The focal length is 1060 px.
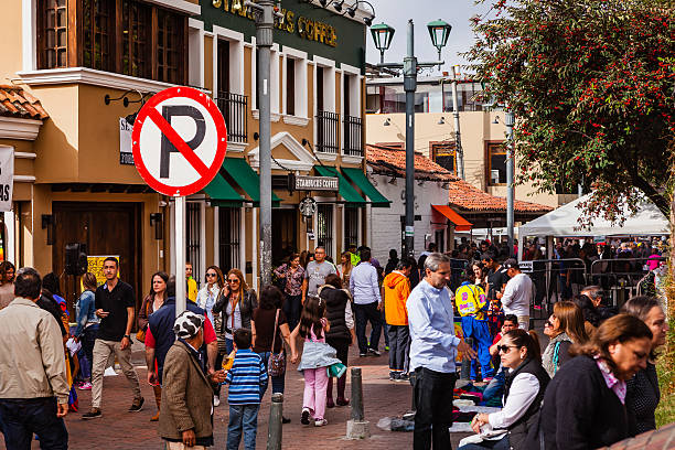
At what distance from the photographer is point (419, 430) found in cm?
956

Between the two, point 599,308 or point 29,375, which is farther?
point 599,308

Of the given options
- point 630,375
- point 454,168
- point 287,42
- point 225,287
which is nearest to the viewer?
point 630,375

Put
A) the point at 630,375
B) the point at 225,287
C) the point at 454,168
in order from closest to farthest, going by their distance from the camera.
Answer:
the point at 630,375
the point at 225,287
the point at 454,168

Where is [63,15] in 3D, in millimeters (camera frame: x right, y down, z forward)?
(-4757, -3627, 18453)

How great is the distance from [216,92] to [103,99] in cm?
487

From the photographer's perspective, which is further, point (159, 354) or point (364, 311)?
point (364, 311)

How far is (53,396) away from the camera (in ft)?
27.3

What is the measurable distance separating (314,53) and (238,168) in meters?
5.63

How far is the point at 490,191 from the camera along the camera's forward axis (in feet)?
179

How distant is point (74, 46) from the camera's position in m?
18.2

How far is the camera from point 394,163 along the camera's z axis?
35.4 metres

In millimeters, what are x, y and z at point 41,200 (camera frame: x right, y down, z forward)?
(-5135, -430, 18438)

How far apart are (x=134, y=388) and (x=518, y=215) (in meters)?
34.0

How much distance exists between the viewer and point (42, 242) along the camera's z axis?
1822 cm

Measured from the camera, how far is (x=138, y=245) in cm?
2075

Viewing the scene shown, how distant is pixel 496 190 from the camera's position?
54469 millimetres

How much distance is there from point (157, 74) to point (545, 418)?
53.2 feet

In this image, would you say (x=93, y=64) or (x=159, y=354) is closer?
(x=159, y=354)

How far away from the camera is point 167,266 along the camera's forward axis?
2144 centimetres

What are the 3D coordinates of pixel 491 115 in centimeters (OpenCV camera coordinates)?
(785, -560, 5422)

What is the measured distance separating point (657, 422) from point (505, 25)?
11409 millimetres

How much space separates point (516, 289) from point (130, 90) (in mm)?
8040
